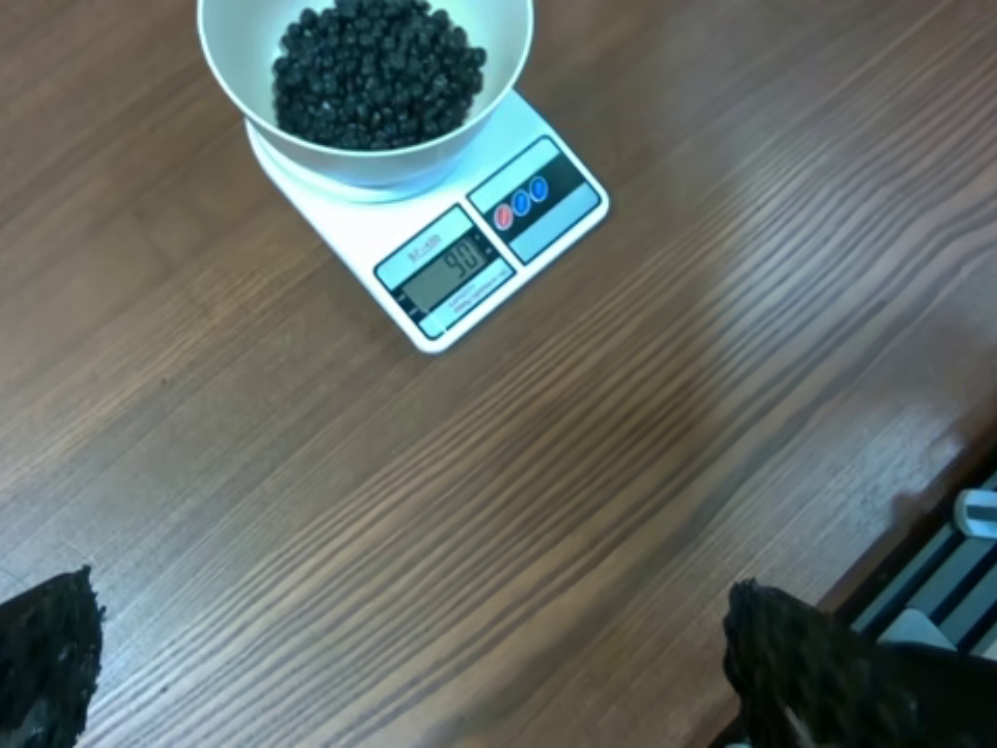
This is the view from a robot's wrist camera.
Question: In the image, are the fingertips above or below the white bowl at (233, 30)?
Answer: below

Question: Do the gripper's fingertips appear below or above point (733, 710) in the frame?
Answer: above

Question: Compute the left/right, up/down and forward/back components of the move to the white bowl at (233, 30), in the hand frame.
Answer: left by 10.4 cm, up by 8.1 cm and forward by 32.9 cm

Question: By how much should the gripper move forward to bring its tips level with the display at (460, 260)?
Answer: approx. 31.4 cm

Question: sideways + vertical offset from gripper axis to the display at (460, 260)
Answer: right by 1.8 cm and down by 4.1 cm

